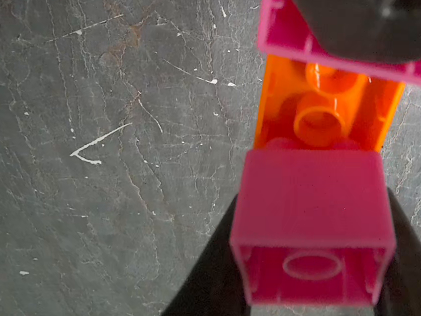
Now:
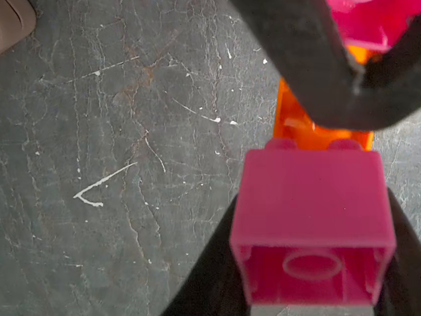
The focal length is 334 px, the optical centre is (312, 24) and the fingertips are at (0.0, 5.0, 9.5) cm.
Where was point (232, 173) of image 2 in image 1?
[232, 134]
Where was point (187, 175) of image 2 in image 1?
[185, 136]
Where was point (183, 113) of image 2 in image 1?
[176, 74]
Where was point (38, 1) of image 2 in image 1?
out of view
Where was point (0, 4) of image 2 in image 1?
out of view
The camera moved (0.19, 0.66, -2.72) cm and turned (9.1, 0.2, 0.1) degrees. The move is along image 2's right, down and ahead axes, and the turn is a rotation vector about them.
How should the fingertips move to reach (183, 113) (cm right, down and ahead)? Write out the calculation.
Match in image 1: (176, 74)
Lens distortion: small, but non-square pixels can throw off triangulation
Depth: about 25.2 cm
Right of the camera: about -9.7 cm
Down from the camera: about 6.3 cm
Offset = (right, down, depth) - fingertips = (-9.7, 6.3, 25.2) - (0.0, 5.0, 9.5) = (-9.7, 1.3, 15.7) cm
If I closed now, would that point be between the fingertips? no
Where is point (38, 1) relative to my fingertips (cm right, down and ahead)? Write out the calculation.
Match in image 1: out of view, so can't triangulate
Depth: about 23.0 cm
Right of the camera: about -18.9 cm
Down from the camera: about -1.4 cm
Offset = (right, down, depth) - fingertips = (-18.9, -1.4, 23.0) - (0.0, 5.0, 9.5) = (-18.9, -6.4, 13.5) cm
If I closed now, would that point be between the fingertips? no
